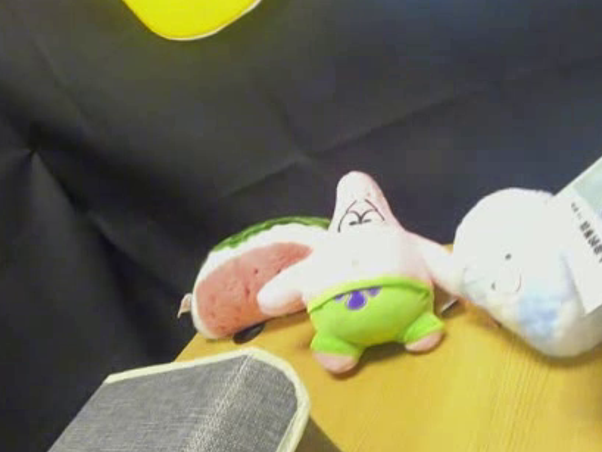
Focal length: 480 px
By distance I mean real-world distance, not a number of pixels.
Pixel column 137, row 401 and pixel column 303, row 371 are 26.3 cm apart.
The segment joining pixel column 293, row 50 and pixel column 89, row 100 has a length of 46.4 cm.
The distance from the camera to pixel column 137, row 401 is 32.0 cm.
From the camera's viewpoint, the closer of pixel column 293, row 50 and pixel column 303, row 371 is pixel column 303, row 371.
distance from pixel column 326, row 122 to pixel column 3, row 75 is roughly 81.2 cm
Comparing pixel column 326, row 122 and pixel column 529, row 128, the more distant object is pixel column 326, row 122.
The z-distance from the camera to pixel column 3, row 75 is 96.5 cm.
